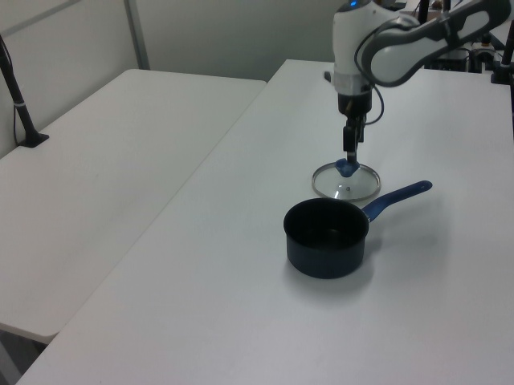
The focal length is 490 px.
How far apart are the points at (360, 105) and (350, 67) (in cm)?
9.2
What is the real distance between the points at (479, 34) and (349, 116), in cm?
31.9
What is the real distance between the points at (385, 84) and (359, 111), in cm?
14.9
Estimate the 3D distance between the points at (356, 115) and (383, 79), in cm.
17.4
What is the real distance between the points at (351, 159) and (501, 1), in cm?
44.2
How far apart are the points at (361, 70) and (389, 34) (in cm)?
12.7
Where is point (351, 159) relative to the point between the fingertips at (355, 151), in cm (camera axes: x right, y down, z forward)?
-1.9, 2.1, -4.8
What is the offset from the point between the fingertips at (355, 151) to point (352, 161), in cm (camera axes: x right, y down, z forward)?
-1.5, 2.6, -4.8
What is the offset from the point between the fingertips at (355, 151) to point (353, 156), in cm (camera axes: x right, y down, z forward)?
-1.5, 1.6, -5.7
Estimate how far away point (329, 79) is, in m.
1.10
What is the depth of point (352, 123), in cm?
109.2
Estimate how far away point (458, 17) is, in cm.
83.2
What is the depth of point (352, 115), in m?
1.08
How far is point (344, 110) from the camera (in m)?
1.08
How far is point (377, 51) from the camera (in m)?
0.89
